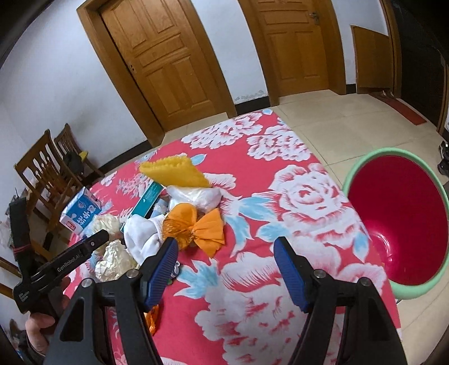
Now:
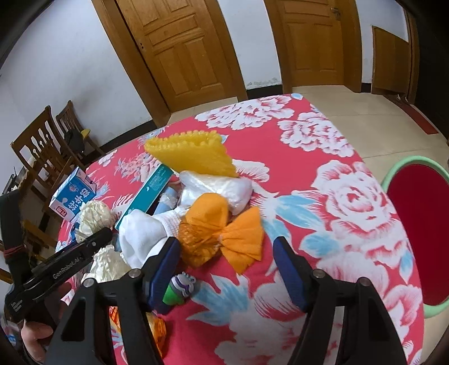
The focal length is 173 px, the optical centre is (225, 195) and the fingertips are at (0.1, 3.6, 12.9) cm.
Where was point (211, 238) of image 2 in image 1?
[186, 230]
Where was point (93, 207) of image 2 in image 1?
[101, 220]
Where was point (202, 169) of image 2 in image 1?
[183, 183]
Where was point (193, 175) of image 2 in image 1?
[177, 188]
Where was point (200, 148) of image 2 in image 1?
[178, 168]
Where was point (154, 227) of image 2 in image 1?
[148, 225]
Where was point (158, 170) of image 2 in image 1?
[151, 186]
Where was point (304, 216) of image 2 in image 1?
[260, 211]
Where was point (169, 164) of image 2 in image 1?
[159, 181]
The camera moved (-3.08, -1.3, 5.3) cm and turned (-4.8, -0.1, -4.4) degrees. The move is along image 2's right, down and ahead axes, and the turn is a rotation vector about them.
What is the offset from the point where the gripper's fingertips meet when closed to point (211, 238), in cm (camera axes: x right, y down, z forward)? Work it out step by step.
Same point in image 1: (186, 230)
Lens distortion: small
Corrected for the turn = (186, 230) rotated by (4.8, 0.1, 4.4) degrees = (185, 212)
Shift in x = 185 - 211 = -26 px
Pixels from centre = 185 - 225 = -40 px
Depth = (focal length * move right - pixels from centre * move ahead) / shift = (173 * (-3.08) - (-40) * 5.3) / (-26) = (-532.84 - (-212)) / (-26) = -320.84 / (-26) = 12.3 cm
Right of the camera = (x - centre x) * depth / focal length = (211 - 225) * 12.3 / 173 = -1.0 cm
Down from the camera = (y - centre y) * depth / focal length = (238 - 195) * 12.3 / 173 = 3.1 cm
Offset = (right, down, depth) - fingertips = (-1.0, 3.1, 12.3) - (0.1, 3.6, 12.9) = (-1.1, -0.5, -0.6) cm
Is that point where the fingertips would close? yes
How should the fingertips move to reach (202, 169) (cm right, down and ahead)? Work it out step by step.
Same point in image 1: (183, 183)
Lens distortion: too large to triangulate
Depth ≈ 15.8 cm
Right of the camera = (x - centre x) * depth / focal length = (202 - 225) * 15.8 / 173 = -2.1 cm
Down from the camera = (y - centre y) * depth / focal length = (169 - 195) * 15.8 / 173 = -2.4 cm
Offset = (right, down, depth) - fingertips = (-2.1, -2.4, 15.8) - (0.1, 3.6, 12.9) = (-2.2, -6.0, 2.9) cm
Is that point where the fingertips would close? no
